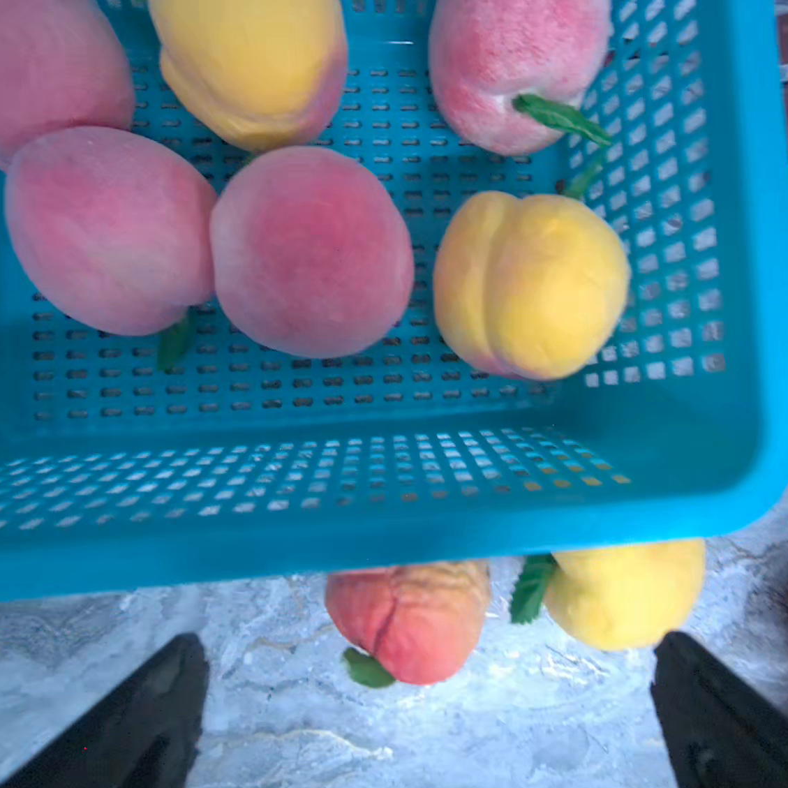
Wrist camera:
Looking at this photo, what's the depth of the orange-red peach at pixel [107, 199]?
approximately 16.0 cm
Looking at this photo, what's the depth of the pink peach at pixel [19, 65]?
approximately 17.0 cm
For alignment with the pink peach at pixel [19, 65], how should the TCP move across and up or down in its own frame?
15.1 cm left, 11.2 cm up
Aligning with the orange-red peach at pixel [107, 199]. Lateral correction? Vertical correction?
11.1 cm left, 7.2 cm up
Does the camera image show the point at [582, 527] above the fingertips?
yes
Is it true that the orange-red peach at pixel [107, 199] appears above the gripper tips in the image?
yes
